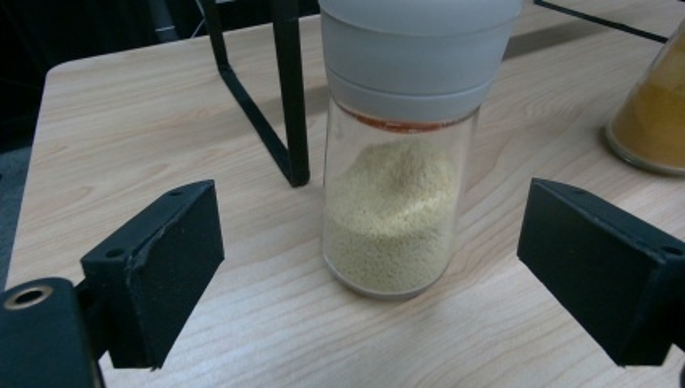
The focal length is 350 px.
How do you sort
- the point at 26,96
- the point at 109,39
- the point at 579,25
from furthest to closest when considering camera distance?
the point at 109,39 → the point at 26,96 → the point at 579,25

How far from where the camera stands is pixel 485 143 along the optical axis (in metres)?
0.262

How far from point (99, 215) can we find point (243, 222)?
87 mm

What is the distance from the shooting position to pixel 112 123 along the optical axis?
0.932ft

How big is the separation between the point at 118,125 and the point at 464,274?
282 millimetres

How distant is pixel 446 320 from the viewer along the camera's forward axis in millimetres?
166

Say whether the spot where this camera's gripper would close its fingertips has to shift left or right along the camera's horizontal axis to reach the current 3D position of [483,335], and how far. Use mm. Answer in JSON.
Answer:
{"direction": "right", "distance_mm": 55}

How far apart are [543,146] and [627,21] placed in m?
0.370

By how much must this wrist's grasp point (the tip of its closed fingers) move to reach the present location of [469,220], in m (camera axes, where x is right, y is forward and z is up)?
(0.066, 0.095, -0.008)

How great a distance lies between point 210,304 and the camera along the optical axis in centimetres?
17.2

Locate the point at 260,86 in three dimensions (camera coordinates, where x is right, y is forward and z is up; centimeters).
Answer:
(-7.6, 32.7, 10.1)

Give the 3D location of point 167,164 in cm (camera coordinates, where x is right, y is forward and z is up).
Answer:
(-12.3, 24.4, 2.1)

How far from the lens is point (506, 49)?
397 mm

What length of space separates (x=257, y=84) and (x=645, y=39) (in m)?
0.463

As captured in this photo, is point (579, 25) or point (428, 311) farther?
point (579, 25)

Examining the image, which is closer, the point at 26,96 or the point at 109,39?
the point at 26,96

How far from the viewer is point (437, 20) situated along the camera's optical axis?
0.312 feet

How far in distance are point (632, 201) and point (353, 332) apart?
196 mm

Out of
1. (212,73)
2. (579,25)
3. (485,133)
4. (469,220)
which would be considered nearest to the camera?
(469,220)

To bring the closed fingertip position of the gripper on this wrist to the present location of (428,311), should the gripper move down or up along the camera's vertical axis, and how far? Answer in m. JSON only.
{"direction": "down", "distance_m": 0.049}

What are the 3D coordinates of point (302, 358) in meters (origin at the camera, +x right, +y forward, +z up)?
(-0.017, 0.153, -0.072)

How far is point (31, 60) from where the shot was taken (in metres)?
1.274

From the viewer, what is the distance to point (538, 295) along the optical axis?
6.89 inches

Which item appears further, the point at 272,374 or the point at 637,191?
the point at 637,191

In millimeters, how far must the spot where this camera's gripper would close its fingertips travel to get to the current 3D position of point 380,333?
75

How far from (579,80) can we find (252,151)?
1.052ft

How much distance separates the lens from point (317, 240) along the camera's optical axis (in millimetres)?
202
